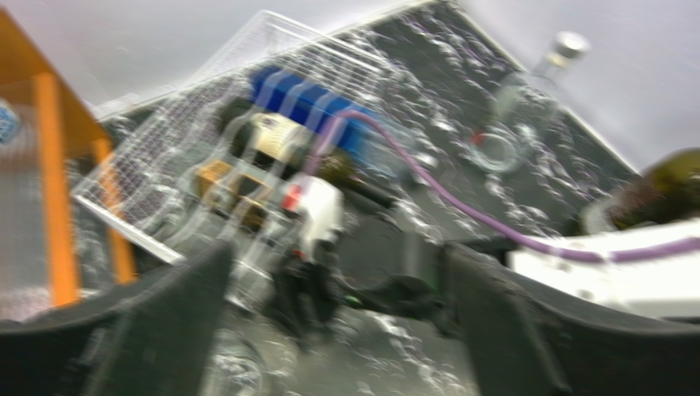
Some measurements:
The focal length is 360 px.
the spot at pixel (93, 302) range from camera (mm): 81
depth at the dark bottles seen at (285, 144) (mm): 509
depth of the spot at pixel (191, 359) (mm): 108
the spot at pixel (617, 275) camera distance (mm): 218
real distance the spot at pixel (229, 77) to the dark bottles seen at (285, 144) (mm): 257
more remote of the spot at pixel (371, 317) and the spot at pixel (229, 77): spot at pixel (229, 77)
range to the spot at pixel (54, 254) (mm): 338
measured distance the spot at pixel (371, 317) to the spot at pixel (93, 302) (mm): 436
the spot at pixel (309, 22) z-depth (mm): 708
